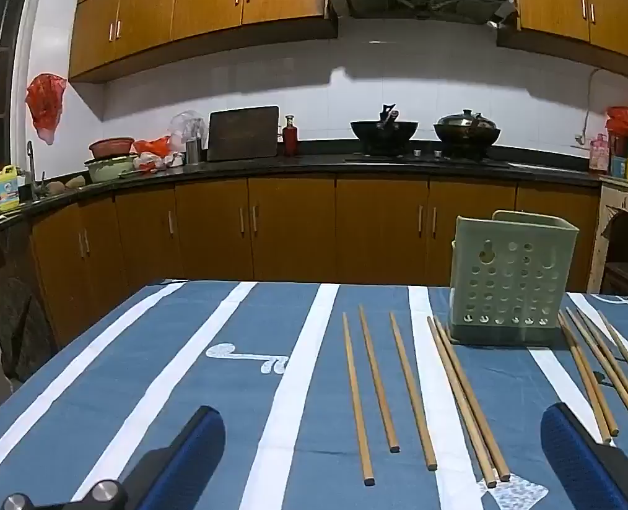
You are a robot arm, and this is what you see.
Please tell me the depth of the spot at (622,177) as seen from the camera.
1.60 metres
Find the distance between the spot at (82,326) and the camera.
1.55 metres
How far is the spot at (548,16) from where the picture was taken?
1.34 metres
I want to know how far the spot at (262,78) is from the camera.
2.08 metres
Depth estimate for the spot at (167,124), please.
2.25 metres
